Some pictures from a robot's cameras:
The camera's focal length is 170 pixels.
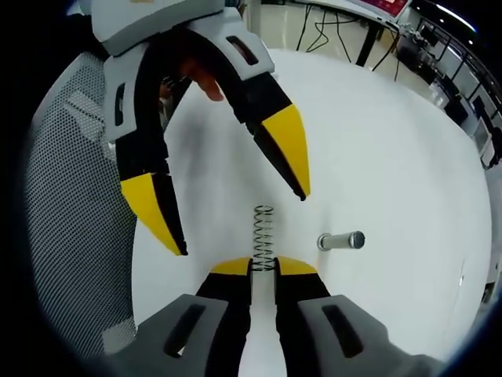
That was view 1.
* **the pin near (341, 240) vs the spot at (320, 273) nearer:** The pin near (341, 240).
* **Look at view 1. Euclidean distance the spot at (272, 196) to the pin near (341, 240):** 0.078 m.
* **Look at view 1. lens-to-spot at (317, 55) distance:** 0.264 m.
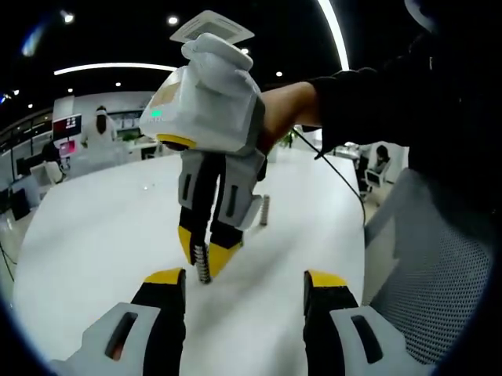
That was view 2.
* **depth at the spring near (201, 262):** 0.160 m.
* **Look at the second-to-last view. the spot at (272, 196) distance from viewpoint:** 0.158 m.
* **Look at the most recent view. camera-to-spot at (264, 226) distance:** 0.304 m.
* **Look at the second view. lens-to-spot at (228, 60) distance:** 0.069 m.
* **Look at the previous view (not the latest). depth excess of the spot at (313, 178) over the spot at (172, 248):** 0.088 m.
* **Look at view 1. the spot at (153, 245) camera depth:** 0.141 m.
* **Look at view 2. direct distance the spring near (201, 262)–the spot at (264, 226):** 0.165 m.
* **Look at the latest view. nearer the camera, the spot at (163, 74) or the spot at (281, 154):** The spot at (281, 154).
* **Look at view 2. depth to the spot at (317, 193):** 0.495 m.
